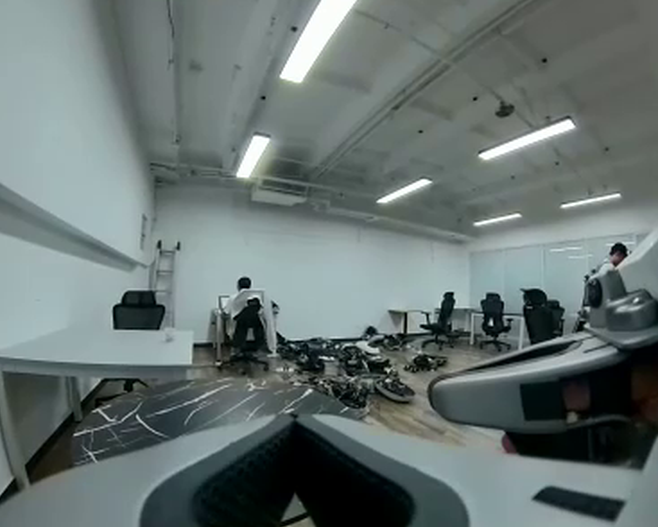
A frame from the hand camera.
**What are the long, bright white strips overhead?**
They are ceiling lights.

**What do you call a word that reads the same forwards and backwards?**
A palindrome

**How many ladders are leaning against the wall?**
Just one

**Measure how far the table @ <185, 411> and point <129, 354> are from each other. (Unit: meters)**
0.68

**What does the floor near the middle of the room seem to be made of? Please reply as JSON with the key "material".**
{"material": "wood or wood-look planks"}

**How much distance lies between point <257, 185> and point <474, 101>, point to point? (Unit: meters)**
3.59

